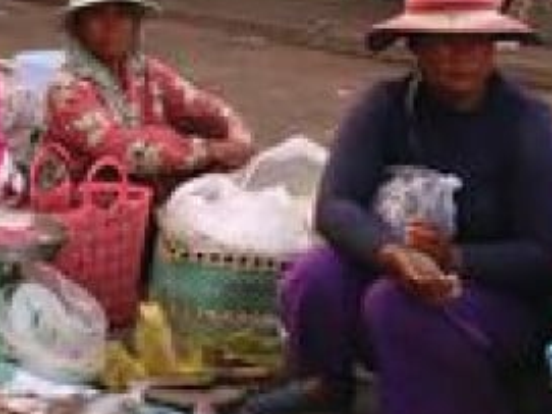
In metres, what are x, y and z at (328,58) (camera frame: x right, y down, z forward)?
(0.23, -0.64, 9.24)

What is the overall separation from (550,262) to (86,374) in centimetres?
117

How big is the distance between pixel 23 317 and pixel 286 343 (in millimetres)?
621

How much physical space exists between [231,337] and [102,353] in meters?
0.31

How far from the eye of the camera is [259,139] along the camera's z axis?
7.62 m

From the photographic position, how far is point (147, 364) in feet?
16.7

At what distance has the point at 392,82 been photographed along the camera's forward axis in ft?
15.6

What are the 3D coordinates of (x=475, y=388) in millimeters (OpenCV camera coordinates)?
(422, 384, 4554)

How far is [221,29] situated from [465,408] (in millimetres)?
5503

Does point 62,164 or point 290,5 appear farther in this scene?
point 290,5

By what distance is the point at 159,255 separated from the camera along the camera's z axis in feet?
17.3

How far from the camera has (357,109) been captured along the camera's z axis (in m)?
4.74

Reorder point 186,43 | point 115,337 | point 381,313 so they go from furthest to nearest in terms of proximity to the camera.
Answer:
point 186,43, point 115,337, point 381,313

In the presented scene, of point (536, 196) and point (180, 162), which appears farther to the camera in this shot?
point (180, 162)

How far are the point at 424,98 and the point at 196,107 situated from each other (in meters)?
1.10

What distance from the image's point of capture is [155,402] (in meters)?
4.91

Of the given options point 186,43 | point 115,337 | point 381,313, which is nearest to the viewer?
point 381,313

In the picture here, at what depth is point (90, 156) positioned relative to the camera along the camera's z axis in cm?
545

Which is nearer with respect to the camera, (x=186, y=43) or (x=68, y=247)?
(x=68, y=247)

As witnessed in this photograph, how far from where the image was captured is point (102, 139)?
5428 mm

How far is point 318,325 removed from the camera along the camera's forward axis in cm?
480

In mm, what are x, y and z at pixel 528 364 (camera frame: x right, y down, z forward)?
(544, 339, 4649)

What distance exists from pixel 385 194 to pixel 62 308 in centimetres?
86
